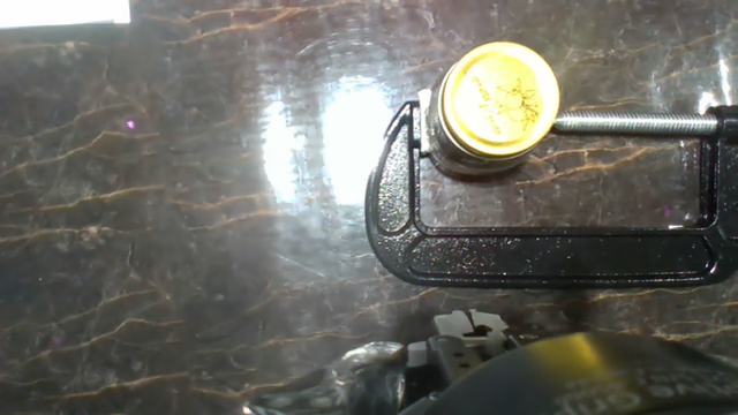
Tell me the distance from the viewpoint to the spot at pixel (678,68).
41 cm
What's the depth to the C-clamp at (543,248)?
40 cm
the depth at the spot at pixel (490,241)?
40 cm
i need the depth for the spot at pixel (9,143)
41 cm
